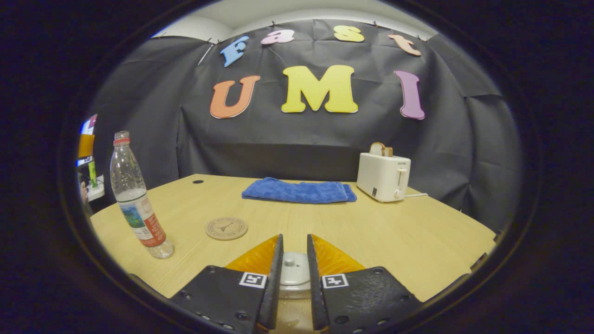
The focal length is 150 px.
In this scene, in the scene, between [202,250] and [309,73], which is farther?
[309,73]

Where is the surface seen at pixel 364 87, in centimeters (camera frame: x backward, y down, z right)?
(-55.6, -51.7, 33.4)

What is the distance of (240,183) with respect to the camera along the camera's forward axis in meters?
0.659

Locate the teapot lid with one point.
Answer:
(291,271)

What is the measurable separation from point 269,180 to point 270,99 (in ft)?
1.576

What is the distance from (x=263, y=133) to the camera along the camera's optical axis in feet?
2.415

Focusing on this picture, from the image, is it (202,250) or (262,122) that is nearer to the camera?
(202,250)

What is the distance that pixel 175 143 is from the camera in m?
0.796

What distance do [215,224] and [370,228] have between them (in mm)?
351

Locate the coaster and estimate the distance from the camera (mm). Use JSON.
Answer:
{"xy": [226, 228], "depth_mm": 285}

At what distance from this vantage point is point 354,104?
0.600 m

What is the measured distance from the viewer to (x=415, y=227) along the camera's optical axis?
0.273 m

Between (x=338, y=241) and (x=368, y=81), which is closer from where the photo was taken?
(x=338, y=241)

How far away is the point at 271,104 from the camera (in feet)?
2.267

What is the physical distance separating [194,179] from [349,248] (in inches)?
33.13

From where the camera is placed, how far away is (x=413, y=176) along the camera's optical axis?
0.626 m

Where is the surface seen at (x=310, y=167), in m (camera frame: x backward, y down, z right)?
(-0.754, -0.080, 0.076)

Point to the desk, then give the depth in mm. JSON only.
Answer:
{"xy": [371, 231], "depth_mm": 289}

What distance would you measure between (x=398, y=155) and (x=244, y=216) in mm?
728

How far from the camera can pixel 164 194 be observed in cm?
46.3
